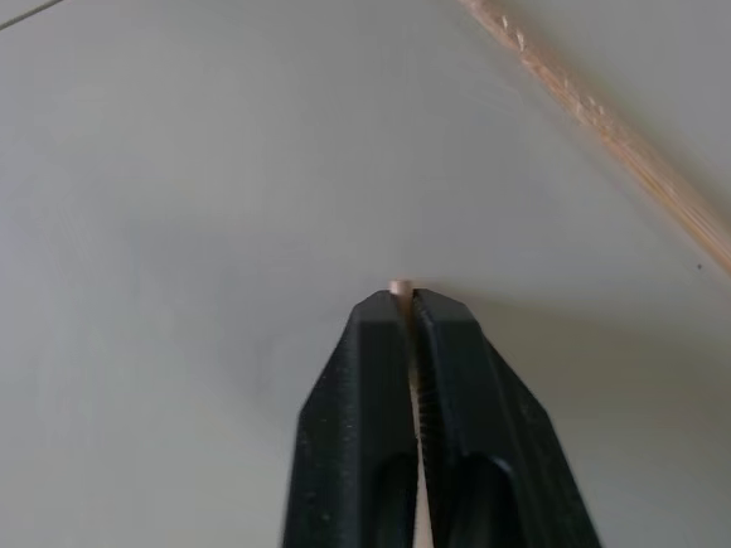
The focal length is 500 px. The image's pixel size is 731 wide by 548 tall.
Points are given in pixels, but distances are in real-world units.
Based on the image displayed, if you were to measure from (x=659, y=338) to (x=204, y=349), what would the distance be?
93 mm

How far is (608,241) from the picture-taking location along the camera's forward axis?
0.102 meters

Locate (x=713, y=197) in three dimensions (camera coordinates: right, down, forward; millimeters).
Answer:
(70, -16, 101)

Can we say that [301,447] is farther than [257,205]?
No

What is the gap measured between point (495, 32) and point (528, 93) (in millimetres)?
15

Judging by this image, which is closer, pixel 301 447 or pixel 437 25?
pixel 301 447

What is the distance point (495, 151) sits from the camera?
0.336 feet

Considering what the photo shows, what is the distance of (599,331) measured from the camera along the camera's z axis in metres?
0.102

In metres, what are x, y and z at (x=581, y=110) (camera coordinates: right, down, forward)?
(0.044, -0.034, 0.102)

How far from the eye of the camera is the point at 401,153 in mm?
103

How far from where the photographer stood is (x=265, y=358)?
4.04 inches

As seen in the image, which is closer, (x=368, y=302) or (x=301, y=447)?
(x=301, y=447)

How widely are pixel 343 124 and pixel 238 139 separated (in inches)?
0.89

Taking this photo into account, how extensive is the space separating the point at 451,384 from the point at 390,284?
0.038 m

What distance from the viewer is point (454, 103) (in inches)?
4.06

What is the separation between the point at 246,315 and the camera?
10.3cm

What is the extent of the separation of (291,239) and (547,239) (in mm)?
52

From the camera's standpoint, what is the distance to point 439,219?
4.02 inches

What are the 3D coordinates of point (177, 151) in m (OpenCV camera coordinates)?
(-0.041, -0.026, 0.106)

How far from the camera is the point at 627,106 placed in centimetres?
10.2

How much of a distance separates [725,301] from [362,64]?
0.089 metres
